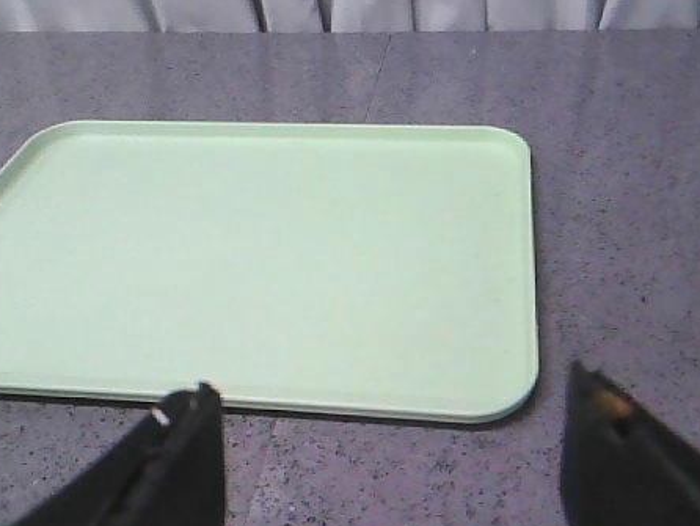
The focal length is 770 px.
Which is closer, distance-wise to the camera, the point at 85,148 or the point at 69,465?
the point at 69,465

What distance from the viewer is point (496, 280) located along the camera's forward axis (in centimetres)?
44.2

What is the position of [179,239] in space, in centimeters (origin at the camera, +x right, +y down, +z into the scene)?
(-10.7, -1.5, 49.1)

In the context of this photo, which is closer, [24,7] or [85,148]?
[85,148]

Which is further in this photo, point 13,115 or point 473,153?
point 13,115

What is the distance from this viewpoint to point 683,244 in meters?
0.459

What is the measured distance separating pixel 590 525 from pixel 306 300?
1.117 ft

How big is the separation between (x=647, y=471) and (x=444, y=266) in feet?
1.210

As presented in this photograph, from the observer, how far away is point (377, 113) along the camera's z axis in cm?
60.6

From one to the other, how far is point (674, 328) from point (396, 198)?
0.620 ft

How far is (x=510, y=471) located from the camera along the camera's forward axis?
351 millimetres

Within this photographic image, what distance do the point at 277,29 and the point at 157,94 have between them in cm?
16.1

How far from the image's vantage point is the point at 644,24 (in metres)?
0.708

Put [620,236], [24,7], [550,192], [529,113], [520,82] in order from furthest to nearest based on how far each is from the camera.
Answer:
[24,7] → [520,82] → [529,113] → [550,192] → [620,236]

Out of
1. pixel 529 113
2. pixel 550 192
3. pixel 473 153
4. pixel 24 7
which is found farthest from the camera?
pixel 24 7

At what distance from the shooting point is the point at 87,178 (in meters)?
0.562

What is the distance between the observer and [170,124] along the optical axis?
594 mm

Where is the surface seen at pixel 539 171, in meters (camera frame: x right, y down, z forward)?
(0.130, -0.063, 0.527)

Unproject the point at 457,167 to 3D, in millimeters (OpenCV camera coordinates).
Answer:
(75, -67, 532)

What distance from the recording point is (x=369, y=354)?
1.333ft

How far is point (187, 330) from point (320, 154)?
7.28 inches

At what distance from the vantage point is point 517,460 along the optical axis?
0.355 m

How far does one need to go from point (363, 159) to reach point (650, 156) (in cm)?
20.1
